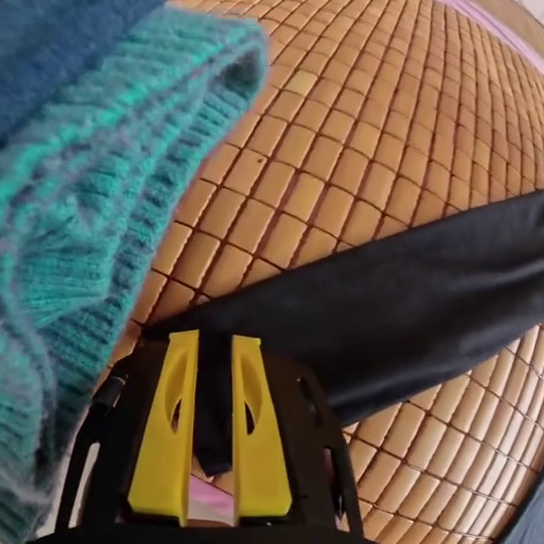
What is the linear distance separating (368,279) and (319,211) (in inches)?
2.56

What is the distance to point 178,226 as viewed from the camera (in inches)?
8.63

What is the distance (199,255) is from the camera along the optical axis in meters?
0.214

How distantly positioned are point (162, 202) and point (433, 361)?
21.8cm

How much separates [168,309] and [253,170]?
13.4 centimetres

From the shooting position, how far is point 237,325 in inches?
7.85

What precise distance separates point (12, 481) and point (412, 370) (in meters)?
0.251

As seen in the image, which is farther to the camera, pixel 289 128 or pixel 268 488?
pixel 289 128

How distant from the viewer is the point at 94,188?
71 millimetres

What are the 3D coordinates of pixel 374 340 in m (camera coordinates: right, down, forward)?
(0.078, 0.048, 0.204)

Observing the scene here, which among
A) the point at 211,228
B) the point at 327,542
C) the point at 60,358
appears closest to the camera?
the point at 327,542

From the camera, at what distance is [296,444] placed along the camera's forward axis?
68mm

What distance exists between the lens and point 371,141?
254 mm

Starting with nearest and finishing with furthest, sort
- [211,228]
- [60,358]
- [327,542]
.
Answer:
1. [327,542]
2. [60,358]
3. [211,228]

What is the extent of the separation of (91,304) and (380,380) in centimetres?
19.6

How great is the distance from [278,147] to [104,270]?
19.9 cm

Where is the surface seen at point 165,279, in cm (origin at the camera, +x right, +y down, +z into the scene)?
(-8.2, 0.4, 20.9)

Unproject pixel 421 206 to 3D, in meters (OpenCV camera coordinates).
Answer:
(0.135, -0.063, 0.241)

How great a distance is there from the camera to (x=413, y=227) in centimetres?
23.3

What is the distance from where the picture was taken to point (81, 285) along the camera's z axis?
3.37 inches

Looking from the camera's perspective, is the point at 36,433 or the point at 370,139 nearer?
the point at 36,433

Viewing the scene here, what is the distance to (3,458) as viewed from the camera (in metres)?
0.053

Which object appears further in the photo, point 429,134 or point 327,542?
point 429,134
